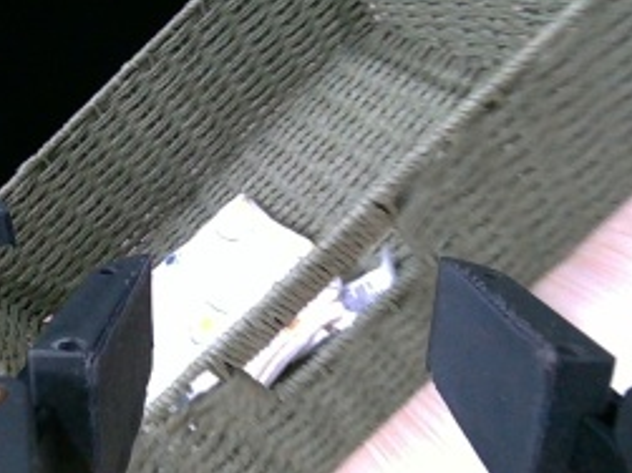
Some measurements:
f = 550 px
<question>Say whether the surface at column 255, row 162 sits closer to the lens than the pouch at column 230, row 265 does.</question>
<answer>No</answer>
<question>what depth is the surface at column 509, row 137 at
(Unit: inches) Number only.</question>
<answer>8.9</answer>
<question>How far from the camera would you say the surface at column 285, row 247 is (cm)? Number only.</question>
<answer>34.7</answer>
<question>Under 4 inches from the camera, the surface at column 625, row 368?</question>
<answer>No</answer>
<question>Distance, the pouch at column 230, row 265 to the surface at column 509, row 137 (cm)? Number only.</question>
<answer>20.1</answer>
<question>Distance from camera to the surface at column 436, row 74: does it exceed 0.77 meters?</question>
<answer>No</answer>
